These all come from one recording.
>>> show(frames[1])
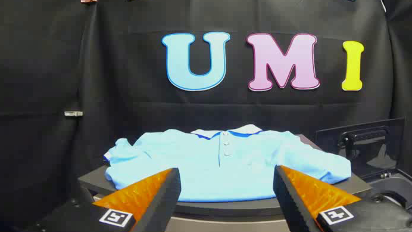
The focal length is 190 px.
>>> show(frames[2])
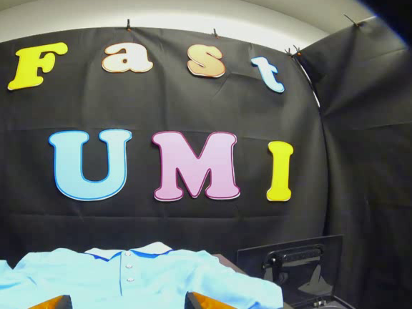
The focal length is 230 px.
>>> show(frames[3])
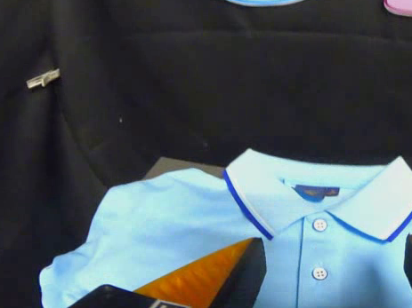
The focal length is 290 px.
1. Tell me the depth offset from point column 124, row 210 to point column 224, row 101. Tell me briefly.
19.4 in farther.
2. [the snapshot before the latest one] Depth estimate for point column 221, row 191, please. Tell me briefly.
The depth is 37.8 in.
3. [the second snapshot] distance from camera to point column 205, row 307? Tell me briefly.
Close to 4.2 in.
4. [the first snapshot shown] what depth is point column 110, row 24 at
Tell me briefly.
Point column 110, row 24 sits about 34.3 in away.
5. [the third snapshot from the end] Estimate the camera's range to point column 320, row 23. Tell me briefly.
About 30.7 in from the camera.
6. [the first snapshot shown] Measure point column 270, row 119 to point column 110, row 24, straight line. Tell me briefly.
Just about 40.1 in.
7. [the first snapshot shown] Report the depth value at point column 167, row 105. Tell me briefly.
Approximately 36.7 in.
